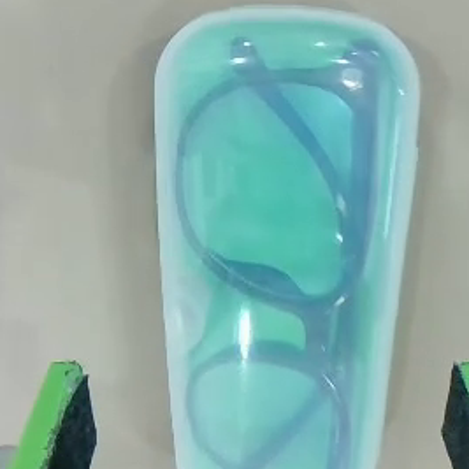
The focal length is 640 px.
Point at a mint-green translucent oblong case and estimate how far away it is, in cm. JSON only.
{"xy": [285, 106], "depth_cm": 14.3}
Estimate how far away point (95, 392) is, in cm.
19.5
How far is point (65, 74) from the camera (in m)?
0.156
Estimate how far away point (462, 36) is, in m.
0.159
